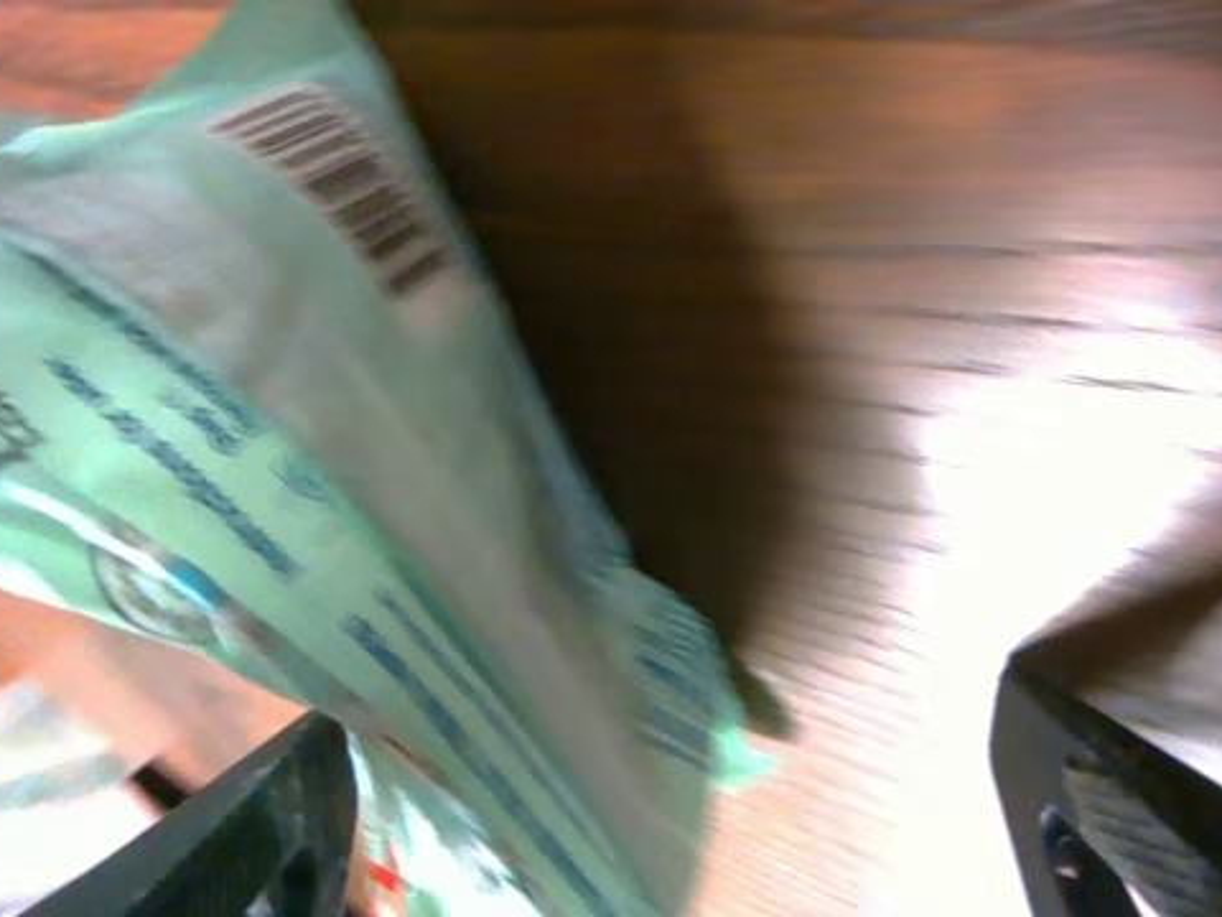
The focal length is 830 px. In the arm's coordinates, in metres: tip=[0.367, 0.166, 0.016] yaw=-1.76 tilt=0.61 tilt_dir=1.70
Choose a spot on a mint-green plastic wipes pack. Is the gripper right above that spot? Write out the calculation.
Mint-green plastic wipes pack: at (192, 411)
Going straight down, the gripper lands at: (757, 614)
Error right in the image ≈ -0.036 m
Error up in the image ≈ 0.044 m
Image right, in the arm's axes = (cos(yaw), sin(yaw)) = (cos(-1.76), sin(-1.76)) = (-0.188, -0.982)
Image up, in the arm's axes = (-sin(yaw), cos(yaw)) = (0.982, -0.188)
Move = error right · image right + error up · image up = -0.036 · (-0.188, -0.982) + 0.044 · (0.982, -0.188) = (0.050, 0.027) m
New position = tip + move = (0.367, 0.166) + (0.050, 0.027) = (0.417, 0.193) m
Length of the move = √(0.050² + 0.027²) = 0.057 m
Lined up (within 0.02 m)? 0.057 ≥ 0.02, so no
